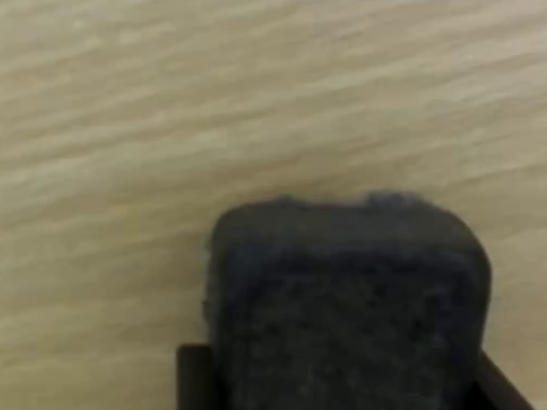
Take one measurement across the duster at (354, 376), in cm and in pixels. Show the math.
Physical size: about 4.7 cm
Endpoints: (214, 365), (471, 386)
Size in the image = sqrt((471 - 214)^2 + (386 - 365)^2) = 258 px
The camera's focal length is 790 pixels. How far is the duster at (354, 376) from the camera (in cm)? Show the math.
Depth = focal length * physical size / size in the image = 790 * 4.7 / 258 = 14.4 cm
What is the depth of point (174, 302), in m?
0.176
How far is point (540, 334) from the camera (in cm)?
17.9
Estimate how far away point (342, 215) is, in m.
0.148
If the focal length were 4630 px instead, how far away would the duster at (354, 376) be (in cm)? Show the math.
Depth = focal length * physical size / size in the image = 4630 * 4.7 / 258 = 84.3 cm
